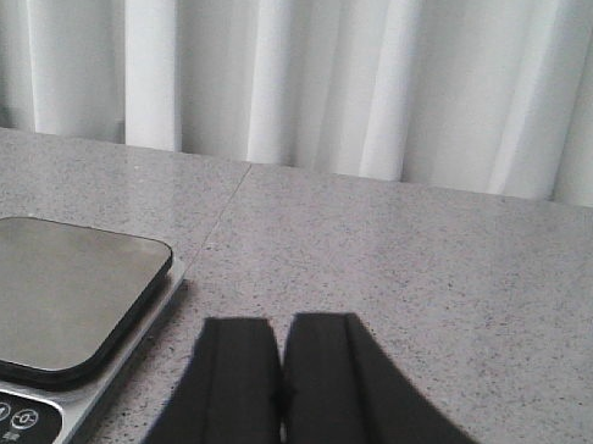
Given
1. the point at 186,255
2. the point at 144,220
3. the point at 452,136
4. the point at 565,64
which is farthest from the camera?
the point at 452,136

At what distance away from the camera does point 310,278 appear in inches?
18.40

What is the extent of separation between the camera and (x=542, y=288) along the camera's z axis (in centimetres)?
48.8

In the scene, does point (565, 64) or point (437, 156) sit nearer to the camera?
point (565, 64)

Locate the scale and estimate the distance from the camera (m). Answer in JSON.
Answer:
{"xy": [16, 310], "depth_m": 0.334}

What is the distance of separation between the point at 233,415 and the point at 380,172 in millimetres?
610

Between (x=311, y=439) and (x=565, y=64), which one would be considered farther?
(x=565, y=64)

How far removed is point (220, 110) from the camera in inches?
27.20

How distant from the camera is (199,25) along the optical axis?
0.649 meters

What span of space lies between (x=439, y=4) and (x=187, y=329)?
0.431 m

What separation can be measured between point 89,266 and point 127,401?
0.095m

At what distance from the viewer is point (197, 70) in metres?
0.671

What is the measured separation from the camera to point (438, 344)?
408 millimetres

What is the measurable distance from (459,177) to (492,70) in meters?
0.122

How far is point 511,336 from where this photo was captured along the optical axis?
42.5 centimetres

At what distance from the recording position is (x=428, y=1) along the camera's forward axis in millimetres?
608

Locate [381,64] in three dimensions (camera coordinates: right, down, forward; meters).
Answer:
(0.088, -0.165, 0.625)

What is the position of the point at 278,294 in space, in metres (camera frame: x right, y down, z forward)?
(-0.013, 0.053, 0.442)
